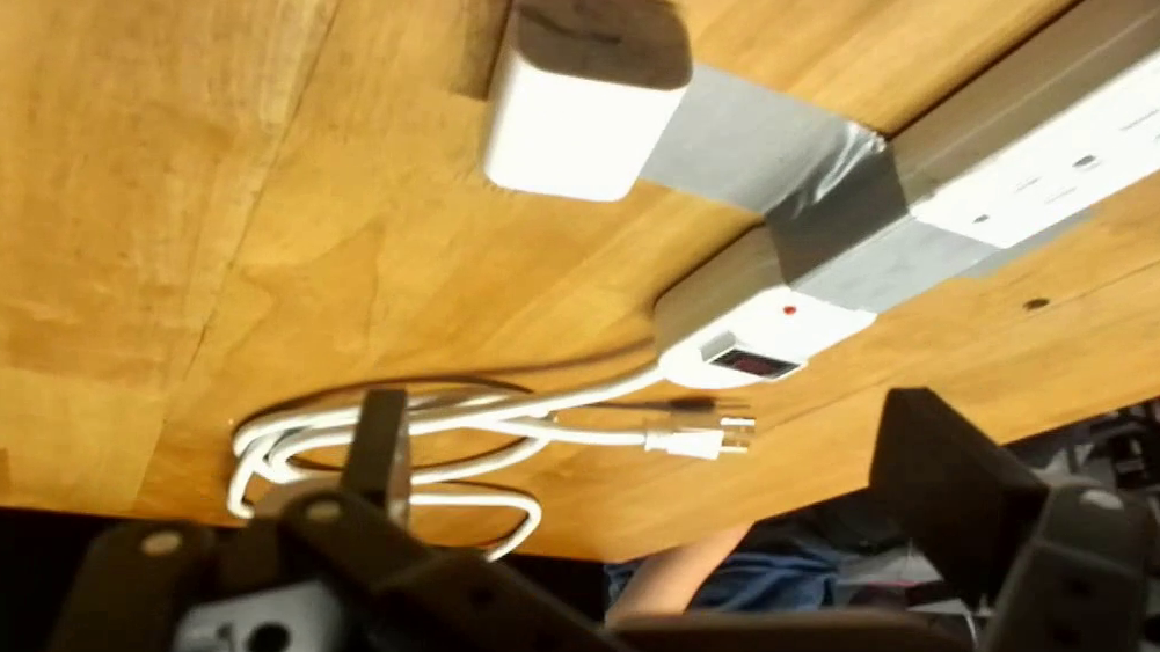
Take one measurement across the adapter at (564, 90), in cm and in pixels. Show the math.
Physical size: about 4.2 cm
Endpoints: (492, 81), (678, 105)
Apparent size = sqrt((678 - 492)^2 + (105 - 81)^2) = 188 px
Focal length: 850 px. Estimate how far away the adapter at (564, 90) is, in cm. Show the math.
Distance = focal length * physical size / apparent size = 850 * 4.2 / 188 = 19.0 cm
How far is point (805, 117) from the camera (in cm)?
23.4
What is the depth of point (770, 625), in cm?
9.4
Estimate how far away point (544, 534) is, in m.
0.69
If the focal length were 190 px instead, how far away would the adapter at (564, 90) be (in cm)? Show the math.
Distance = focal length * physical size / apparent size = 190 * 4.2 / 188 = 4.2 cm
